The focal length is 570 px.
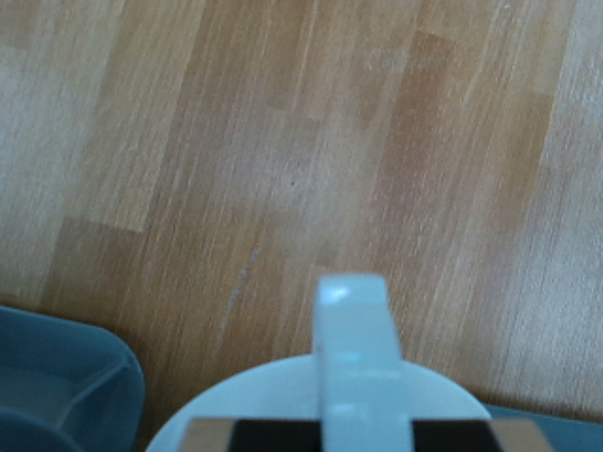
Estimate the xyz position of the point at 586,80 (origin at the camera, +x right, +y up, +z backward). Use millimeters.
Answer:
(117, 61, -246)

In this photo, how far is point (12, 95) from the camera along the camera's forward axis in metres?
0.204

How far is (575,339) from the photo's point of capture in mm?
245

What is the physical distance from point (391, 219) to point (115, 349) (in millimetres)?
113

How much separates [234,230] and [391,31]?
10.0cm

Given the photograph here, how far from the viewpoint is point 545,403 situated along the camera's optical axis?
0.242 meters

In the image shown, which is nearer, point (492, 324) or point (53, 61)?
point (53, 61)

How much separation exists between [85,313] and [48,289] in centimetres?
1.6

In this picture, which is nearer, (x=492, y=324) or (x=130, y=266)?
(x=130, y=266)

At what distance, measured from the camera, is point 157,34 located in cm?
21.3

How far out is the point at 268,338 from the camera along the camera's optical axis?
0.221 m

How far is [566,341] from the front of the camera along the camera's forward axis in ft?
0.801

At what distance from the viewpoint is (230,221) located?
218mm

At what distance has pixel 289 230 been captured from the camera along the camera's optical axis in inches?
8.75

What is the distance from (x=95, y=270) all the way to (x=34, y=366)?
0.037 meters

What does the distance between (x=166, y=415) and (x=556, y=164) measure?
18.5cm

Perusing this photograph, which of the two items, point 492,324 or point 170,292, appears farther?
point 492,324

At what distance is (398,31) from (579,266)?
0.124m

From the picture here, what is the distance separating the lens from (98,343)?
19.6 cm

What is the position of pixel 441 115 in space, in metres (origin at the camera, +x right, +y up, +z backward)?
(0.053, 0.044, -0.234)

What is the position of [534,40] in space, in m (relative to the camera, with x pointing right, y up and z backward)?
(0.093, 0.077, -0.241)
